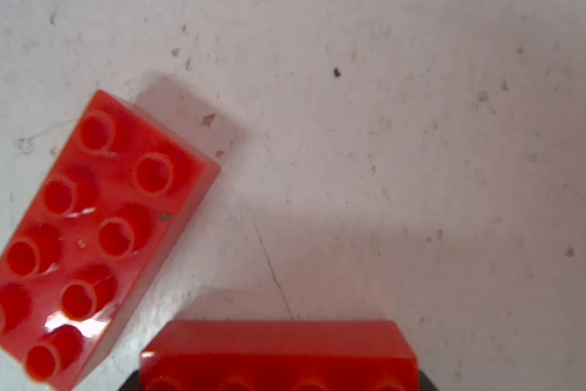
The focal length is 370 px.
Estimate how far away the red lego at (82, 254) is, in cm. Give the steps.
True size ≈ 6.4 cm
Opposite edges: (18, 360), (161, 126)
Apparent size = √((161 − 18)² + (360 − 126)²) = 274 px
Distance = focal length × true size ÷ apparent size = 370 × 6.4 ÷ 274 = 8.6 cm
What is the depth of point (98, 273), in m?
0.086
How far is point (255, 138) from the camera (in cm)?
10.2
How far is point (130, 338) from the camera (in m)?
0.107
